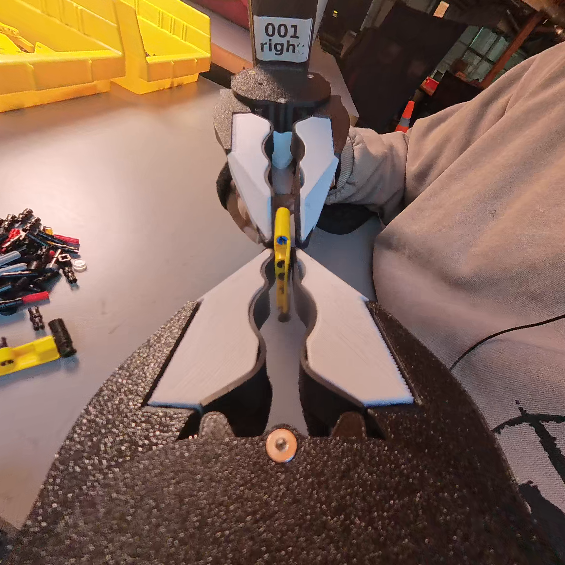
**Question:** the camera and the spot at (258, 326) more than 100 mm apart? Reply YES or NO.
**Answer:** NO

**Question:** Would the spot at (486, 45) be more than 2000 mm from the camera in this shot? Reply YES or NO.
**Answer:** YES

**Question:** Am I right that the spot at (248, 342) is closer to the camera than the spot at (546, 19), or not? Reply YES or NO.
**Answer:** YES

**Question:** Hey, which is nearer the camera, the spot at (457, 289) or the spot at (520, 314)?
**Answer:** spot at (520, 314)

**Question:** What's the distance from my viewpoint to the spot at (198, 6) (millimeters)?
**Answer:** 761

**Question:** Please estimate how far the spot at (486, 45) lies from the spot at (248, 342). In millimeters, please.
**Answer:** 7216

